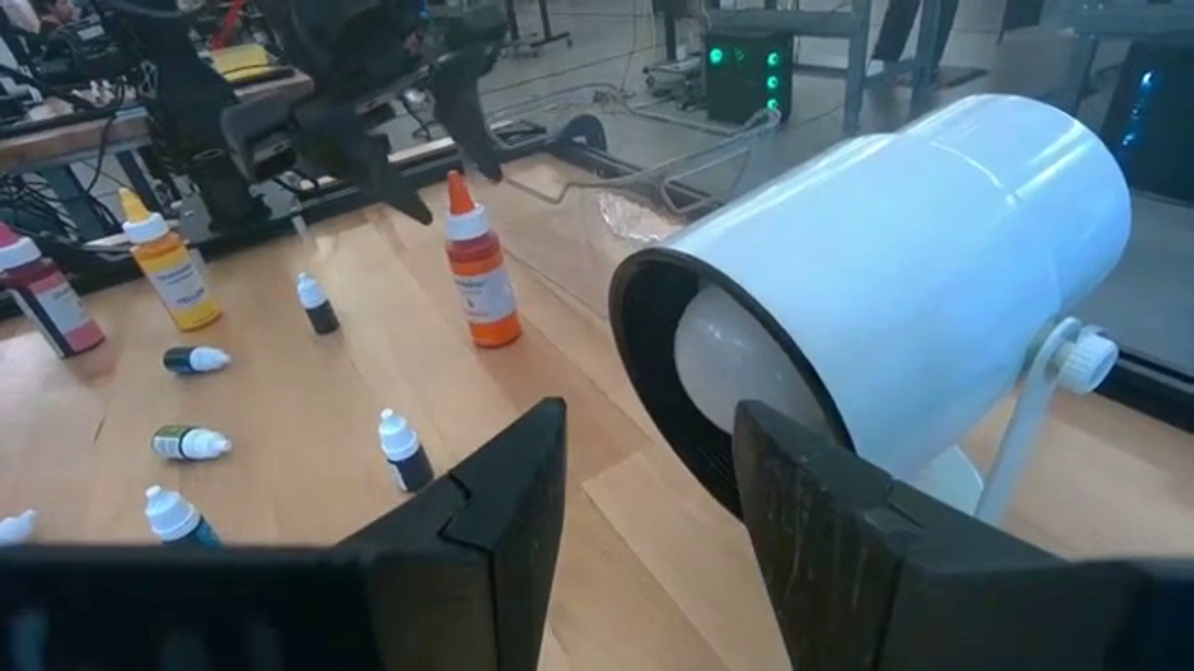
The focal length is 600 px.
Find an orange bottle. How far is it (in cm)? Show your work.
Position in the image: (474, 248)
Endpoints: (452, 171), (500, 346)
Span in the image = √((500 - 452)² + (346 - 171)²) = 181 px
Real span ≈ 11.7 cm
Depth = focal length × real span / span in the image = 600 × 11.7 / 181 = 38.8 cm
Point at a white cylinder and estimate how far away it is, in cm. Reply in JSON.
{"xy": [915, 250], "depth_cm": 15.8}
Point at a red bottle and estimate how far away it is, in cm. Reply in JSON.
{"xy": [30, 276], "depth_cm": 45.7}
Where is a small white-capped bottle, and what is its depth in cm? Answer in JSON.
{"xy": [193, 444], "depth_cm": 34.8}
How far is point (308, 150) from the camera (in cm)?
34.2
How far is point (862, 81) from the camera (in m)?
3.158
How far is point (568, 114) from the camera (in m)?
0.761
